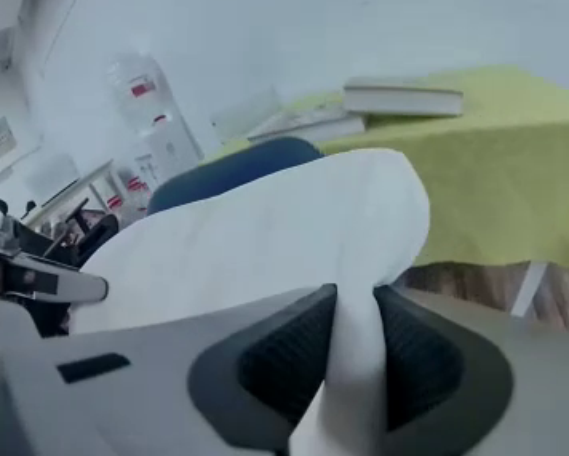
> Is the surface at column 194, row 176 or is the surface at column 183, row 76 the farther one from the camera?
surface at column 183, row 76
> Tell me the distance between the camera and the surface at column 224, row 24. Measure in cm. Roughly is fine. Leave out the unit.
96
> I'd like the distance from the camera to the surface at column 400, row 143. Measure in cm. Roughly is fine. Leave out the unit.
36
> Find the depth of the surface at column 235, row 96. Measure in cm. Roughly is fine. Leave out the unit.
122
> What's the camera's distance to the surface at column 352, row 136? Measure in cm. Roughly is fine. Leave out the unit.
42
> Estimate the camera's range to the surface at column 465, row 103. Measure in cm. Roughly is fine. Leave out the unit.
35
